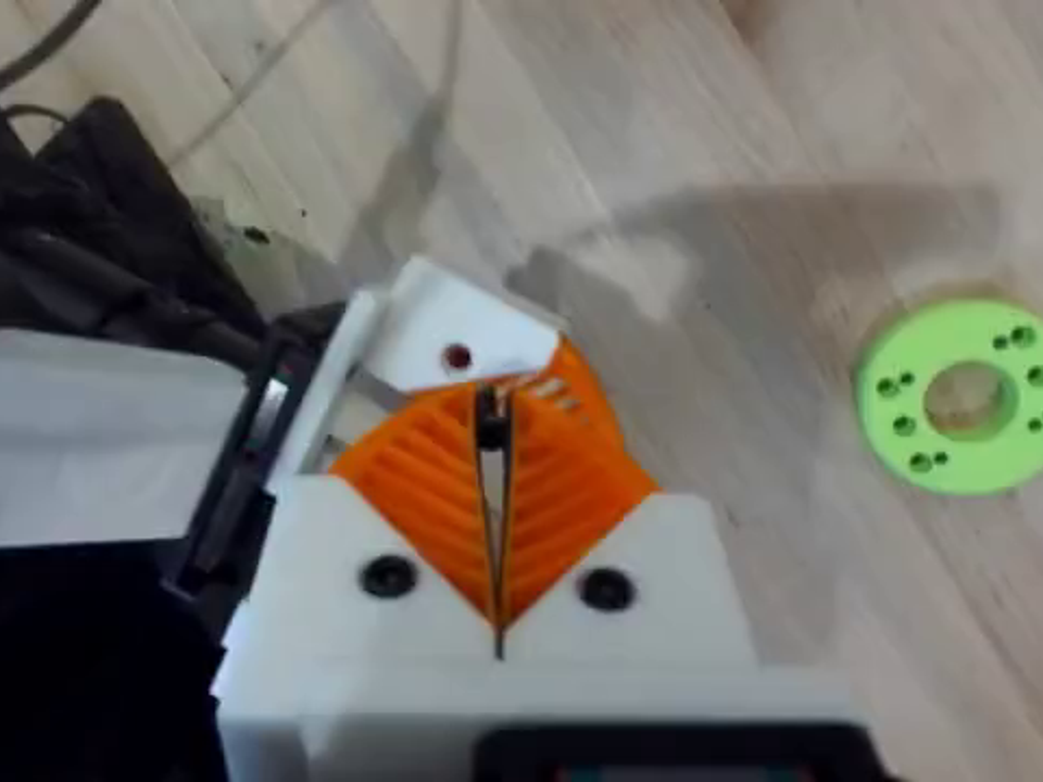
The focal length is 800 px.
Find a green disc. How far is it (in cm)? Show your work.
Location: (961, 459)
Opposite edges: (969, 300), (969, 494)
Apparent size = 494 - 300 = 194 px
Actual size: about 8.9 cm
Distance = focal length * actual size / apparent size = 800 * 8.9 / 194 = 36.7 cm
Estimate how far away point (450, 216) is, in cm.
41.8
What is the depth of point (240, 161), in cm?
44.2
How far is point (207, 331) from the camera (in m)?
0.274
